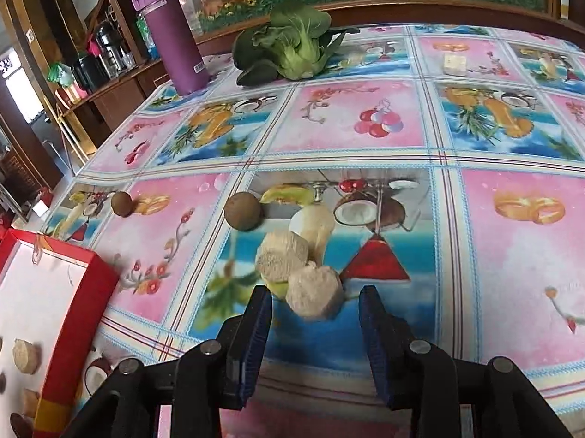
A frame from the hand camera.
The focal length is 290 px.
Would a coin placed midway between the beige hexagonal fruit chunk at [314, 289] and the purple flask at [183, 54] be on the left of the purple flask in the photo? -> no
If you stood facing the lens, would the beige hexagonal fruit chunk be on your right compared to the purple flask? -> no
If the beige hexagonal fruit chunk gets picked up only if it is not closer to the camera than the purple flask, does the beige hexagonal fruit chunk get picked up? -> no
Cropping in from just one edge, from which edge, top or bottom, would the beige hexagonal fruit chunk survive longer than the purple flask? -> top
